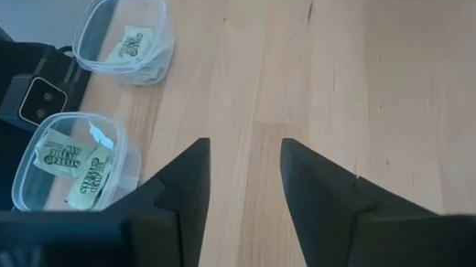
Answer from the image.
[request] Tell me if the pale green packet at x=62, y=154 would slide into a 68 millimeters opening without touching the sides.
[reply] Yes.
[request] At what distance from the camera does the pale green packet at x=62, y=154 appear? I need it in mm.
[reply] 249
